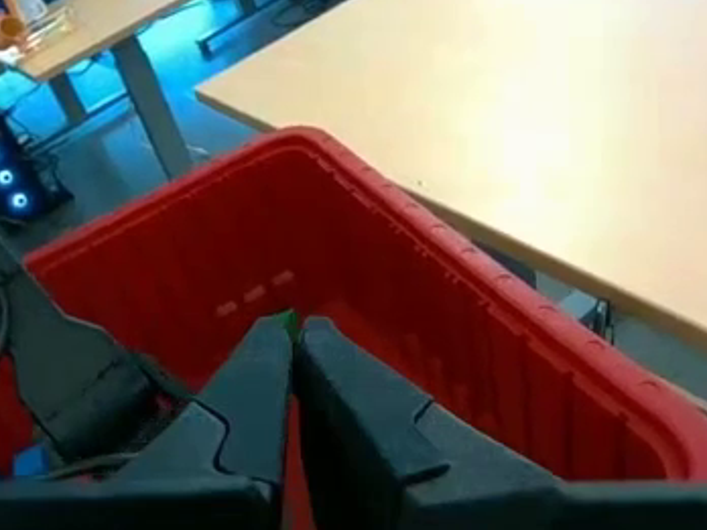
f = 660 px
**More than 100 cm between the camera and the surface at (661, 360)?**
no

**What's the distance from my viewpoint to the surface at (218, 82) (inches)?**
43.7 in

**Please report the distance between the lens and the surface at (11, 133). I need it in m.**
2.332 m

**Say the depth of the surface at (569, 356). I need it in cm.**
35.1 cm

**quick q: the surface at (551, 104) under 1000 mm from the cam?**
yes

